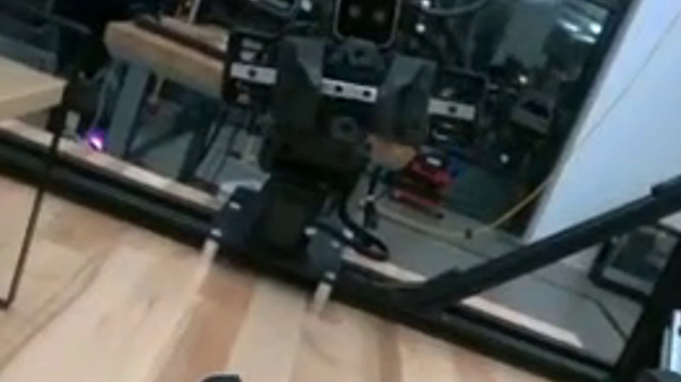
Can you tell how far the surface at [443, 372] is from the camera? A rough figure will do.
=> Around 0.7 metres.
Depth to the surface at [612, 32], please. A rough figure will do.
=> 5.0 metres or so.
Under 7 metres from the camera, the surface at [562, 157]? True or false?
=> true
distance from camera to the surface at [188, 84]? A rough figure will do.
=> Looks like 2.1 metres.
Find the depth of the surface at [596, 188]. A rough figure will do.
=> Around 5.2 metres.
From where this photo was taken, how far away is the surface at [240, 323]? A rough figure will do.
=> Approximately 0.6 metres.
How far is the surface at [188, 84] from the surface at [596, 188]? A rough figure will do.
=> approx 3.7 metres
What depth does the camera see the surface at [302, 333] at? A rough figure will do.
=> About 0.7 metres from the camera.
